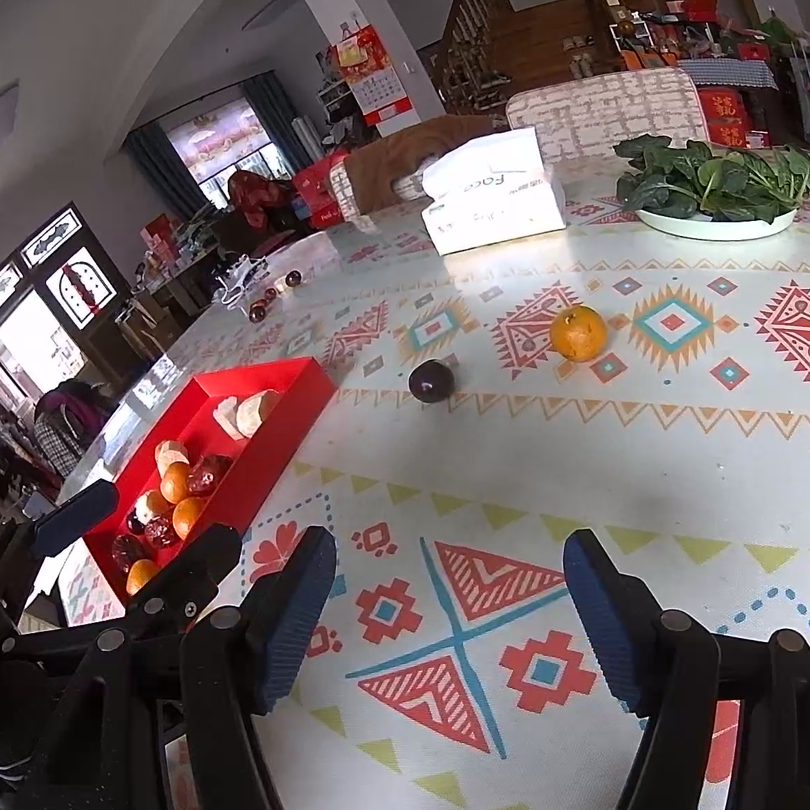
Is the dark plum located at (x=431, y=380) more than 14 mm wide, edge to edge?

yes

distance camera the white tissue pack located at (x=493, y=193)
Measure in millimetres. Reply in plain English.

I'd estimate 366 mm.

